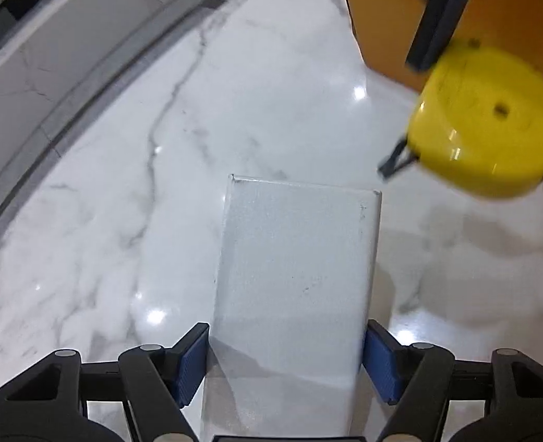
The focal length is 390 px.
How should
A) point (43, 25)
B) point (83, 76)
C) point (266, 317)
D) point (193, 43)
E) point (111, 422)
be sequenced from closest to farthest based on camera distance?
1. point (266, 317)
2. point (111, 422)
3. point (193, 43)
4. point (43, 25)
5. point (83, 76)

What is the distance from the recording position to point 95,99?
120.0 centimetres

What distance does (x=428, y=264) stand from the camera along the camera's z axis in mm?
207

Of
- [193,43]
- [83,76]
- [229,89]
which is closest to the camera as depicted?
[229,89]

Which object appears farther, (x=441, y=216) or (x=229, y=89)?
(x=229, y=89)

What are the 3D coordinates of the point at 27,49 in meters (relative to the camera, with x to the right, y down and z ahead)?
(-0.876, -0.618, 1.097)

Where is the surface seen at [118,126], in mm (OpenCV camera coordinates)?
(-158, -98, 372)

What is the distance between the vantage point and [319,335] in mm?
124

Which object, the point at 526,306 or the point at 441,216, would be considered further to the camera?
the point at 441,216

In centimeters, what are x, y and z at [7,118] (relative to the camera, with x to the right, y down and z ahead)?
(-98.1, -38.7, 116.5)

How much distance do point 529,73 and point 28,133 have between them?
156.6cm

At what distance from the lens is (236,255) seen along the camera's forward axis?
0.13m

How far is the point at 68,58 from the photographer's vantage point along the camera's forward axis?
1228mm

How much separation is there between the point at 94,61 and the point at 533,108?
155.3cm

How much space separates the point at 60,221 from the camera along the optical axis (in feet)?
1.10

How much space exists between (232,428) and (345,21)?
35.0 centimetres

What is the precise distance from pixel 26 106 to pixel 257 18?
48.56 inches

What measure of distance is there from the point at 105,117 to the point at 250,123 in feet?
0.62

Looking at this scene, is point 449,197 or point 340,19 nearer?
point 449,197

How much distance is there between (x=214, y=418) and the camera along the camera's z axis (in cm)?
12.6

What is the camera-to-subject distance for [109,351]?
249mm

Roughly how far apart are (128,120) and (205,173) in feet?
0.45

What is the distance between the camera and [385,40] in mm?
241
